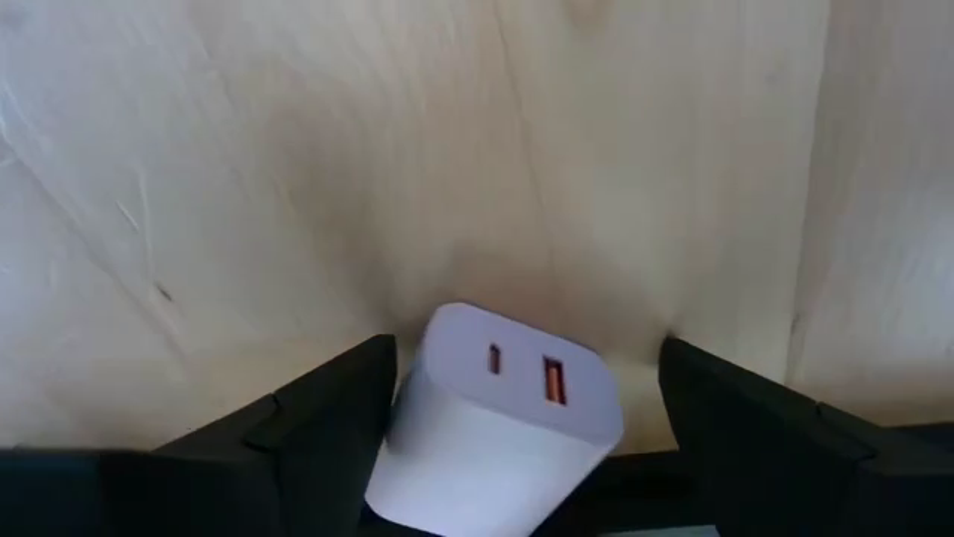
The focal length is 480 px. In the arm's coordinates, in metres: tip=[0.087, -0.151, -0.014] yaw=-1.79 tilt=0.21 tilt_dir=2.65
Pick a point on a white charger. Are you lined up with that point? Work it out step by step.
White charger: at (500, 425)
Going straight down, the gripper lands at: (526, 357)
Offset right in the image ~ -0.006 m
Offset up in the image ~ 0.005 m (measured in the arm's xy plane; from this camera angle, the point appears below the landing spot)
Image right, in the arm's axes = (cos(yaw), sin(yaw)) = (cos(-1.79), sin(-1.79)) = (-0.217, -0.976)
Image up, in the arm's axes = (-sin(yaw), cos(yaw)) = (0.976, -0.217)
Move = offset right * image right + offset up * image up = -0.006 * (-0.217, -0.976) + 0.005 * (0.976, -0.217) = (0.006, 0.005) m
Target = tip + move = (0.087, -0.151) + (0.006, 0.005) = (0.093, -0.146) m
Distance to move = sqrt(0.006**2 + 0.005**2) = 0.008 m
Lined up (within 0.02 m)? 0.008 < 0.02, so yes
